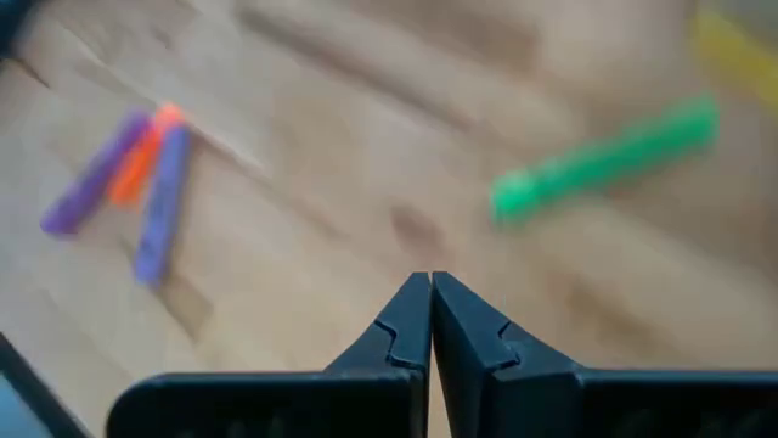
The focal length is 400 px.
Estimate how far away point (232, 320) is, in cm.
26.9
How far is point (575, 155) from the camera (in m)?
0.23
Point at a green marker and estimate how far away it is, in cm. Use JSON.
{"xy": [676, 134], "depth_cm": 21.9}
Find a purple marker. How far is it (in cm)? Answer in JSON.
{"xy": [71, 211], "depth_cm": 31.1}
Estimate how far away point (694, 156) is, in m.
0.22
